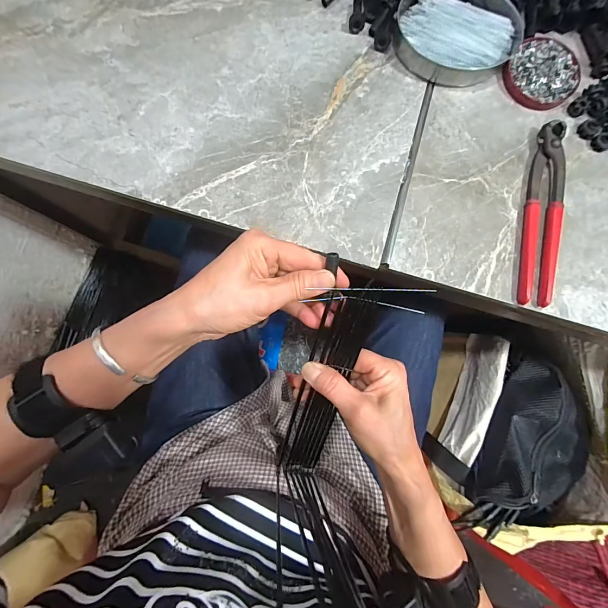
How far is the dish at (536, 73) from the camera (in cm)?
36.8
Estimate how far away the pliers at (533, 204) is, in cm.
34.6
